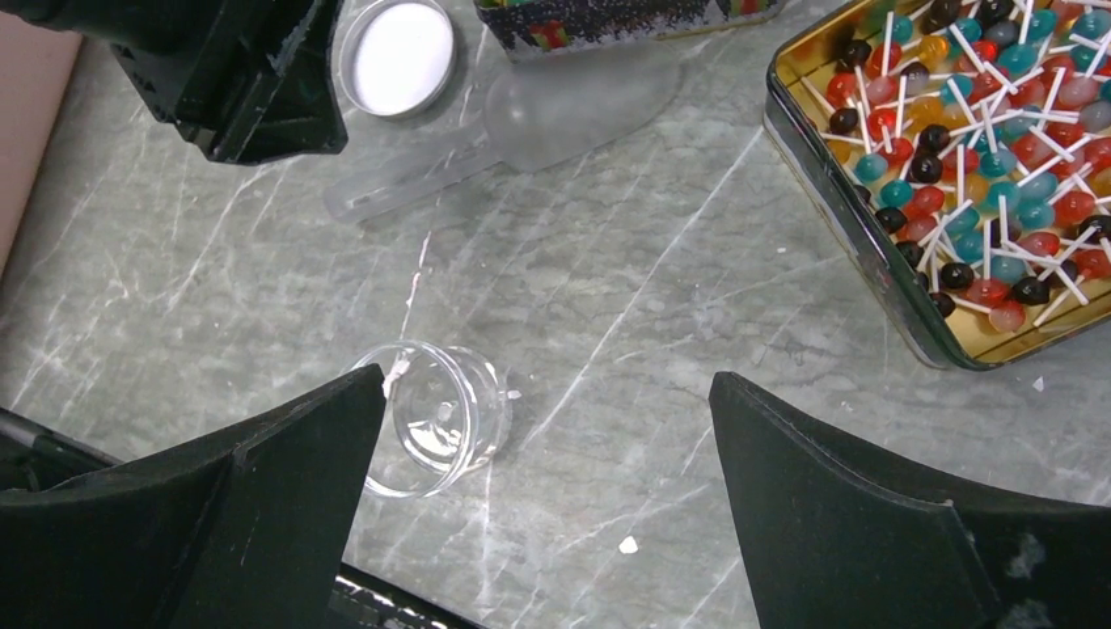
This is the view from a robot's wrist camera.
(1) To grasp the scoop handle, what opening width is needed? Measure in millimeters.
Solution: 31
